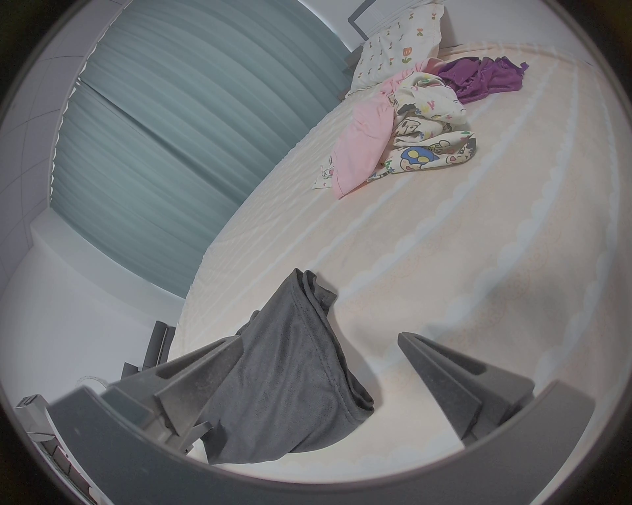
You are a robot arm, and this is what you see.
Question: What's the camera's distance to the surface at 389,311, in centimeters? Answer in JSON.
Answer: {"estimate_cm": 13.7}

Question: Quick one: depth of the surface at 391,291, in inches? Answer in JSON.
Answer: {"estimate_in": 5.7}

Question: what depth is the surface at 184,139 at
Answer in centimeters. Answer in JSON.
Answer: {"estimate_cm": 101.3}

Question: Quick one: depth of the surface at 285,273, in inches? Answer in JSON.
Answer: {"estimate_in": 11.0}

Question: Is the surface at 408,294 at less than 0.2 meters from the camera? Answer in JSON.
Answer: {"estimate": true}

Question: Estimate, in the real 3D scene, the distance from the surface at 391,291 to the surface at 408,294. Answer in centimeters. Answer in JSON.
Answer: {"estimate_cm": 1.6}

